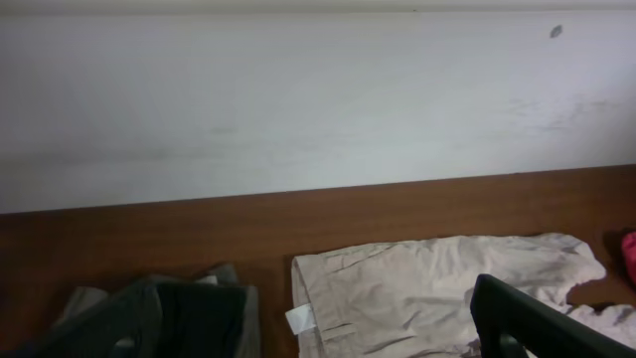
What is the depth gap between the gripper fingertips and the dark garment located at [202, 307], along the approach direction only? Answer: 24.3 cm
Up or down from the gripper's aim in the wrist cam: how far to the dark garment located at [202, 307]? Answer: 27.5 cm down
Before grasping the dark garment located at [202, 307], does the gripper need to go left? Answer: yes
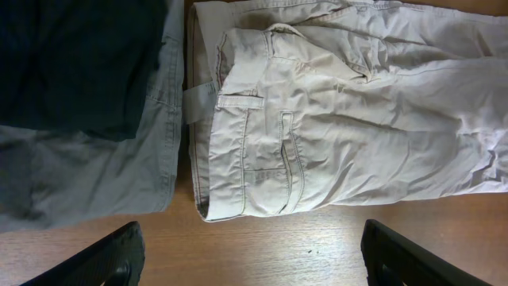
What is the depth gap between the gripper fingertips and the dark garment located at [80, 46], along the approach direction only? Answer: 12.8 cm
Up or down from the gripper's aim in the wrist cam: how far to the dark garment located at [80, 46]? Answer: 5.4 cm up
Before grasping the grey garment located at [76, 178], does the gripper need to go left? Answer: yes
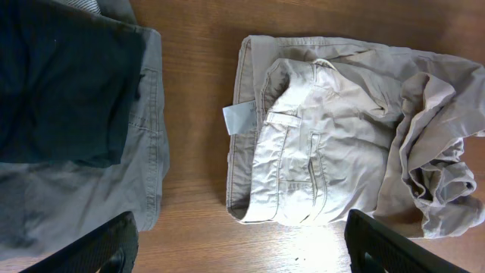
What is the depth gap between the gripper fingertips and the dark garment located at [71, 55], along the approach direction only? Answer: 14.0 cm
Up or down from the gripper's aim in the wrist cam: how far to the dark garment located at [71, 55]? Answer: 4.4 cm up
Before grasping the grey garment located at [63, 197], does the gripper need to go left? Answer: yes
